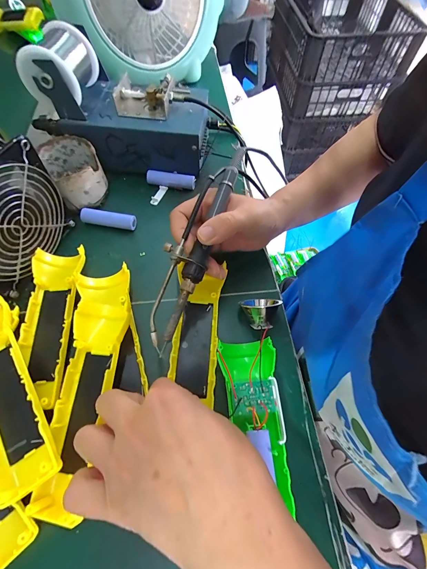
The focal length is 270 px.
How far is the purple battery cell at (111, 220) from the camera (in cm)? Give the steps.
Edge pixels: (79, 215), (136, 224)
True size ≈ 7.2 cm
Size in pixels = √((136 - 79)² + (224 - 215)²) = 58 px
Distance = focal length × true size / size in pixels = 270 × 7.2 / 58 = 33.5 cm
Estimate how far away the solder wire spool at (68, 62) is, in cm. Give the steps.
Edge pixels: (52, 20), (52, 106)
True size ≈ 10.1 cm
Size in pixels = 106 - 20 = 86 px
Distance = focal length × true size / size in pixels = 270 × 10.1 / 86 = 31.7 cm
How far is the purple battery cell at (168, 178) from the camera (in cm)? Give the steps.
Edge pixels: (146, 177), (195, 183)
True size ≈ 6.9 cm
Size in pixels = √((195 - 146)² + (183 - 177)²) = 49 px
Distance = focal length × true size / size in pixels = 270 × 6.9 / 49 = 38.0 cm
